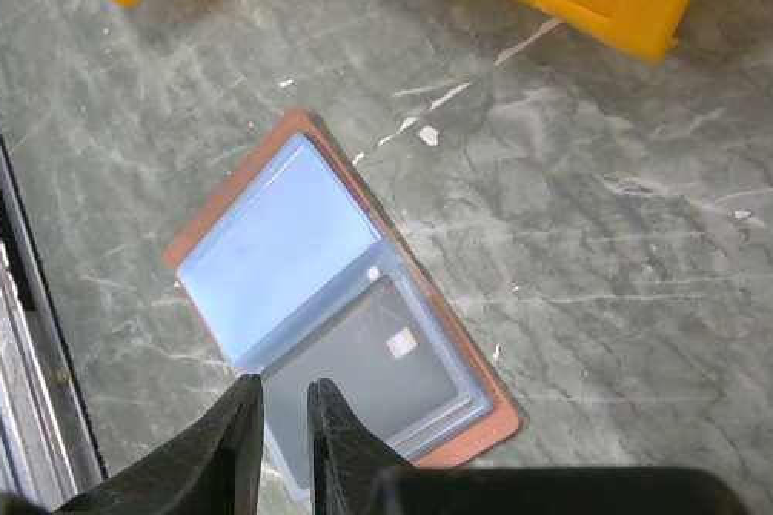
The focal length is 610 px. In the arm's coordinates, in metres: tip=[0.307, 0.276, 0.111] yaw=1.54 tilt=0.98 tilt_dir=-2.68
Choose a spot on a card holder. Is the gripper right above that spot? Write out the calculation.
Card holder: at (308, 291)
Where the gripper would land: (437, 349)
Gap right in the picture ~ -0.059 m
Gap up in the picture ~ 0.020 m
Picture right, in the arm's axes = (cos(yaw), sin(yaw)) = (cos(1.54), sin(1.54)) = (0.031, 1.000)
Picture up, in the arm's axes = (-sin(yaw), cos(yaw)) = (-1.000, 0.031)
Move = gap right * picture right + gap up * picture up = -0.059 * (0.031, 1.000) + 0.020 * (-1.000, 0.031) = (-0.022, -0.058) m
Goal = tip + move = (0.307, 0.276) + (-0.022, -0.058) = (0.285, 0.218) m
Length of the move = sqrt((-0.022)**2 + (-0.058)**2) = 0.062 m
Lined up (within 0.02 m)? 0.062 >= 0.02, so no
